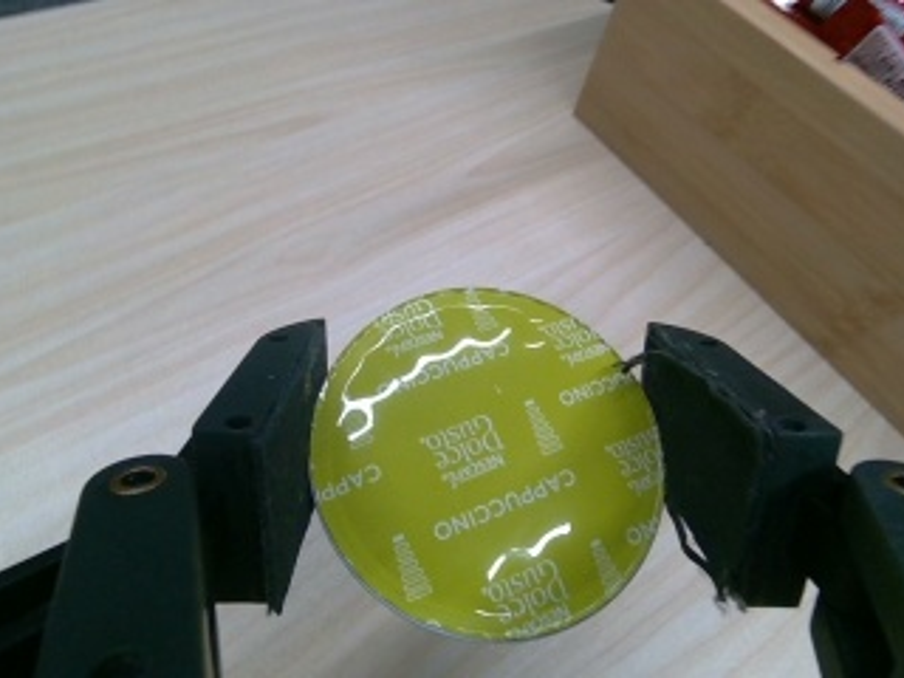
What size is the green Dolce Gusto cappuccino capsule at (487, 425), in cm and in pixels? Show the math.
True size ≈ 4.9 cm
Opposite edges: (487, 289), (487, 639)
Size in the image = 639 - 289 = 350 px
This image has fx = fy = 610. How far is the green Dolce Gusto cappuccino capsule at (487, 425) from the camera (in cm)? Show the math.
Distance = focal length * true size / size in the image = 610 * 4.9 / 350 = 8.5 cm
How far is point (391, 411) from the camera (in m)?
0.087
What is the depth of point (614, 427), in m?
0.087
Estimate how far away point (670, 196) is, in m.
0.244
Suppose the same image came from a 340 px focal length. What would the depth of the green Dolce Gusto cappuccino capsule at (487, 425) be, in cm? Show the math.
Distance = focal length * true size / size in the image = 340 * 4.9 / 350 = 4.8 cm
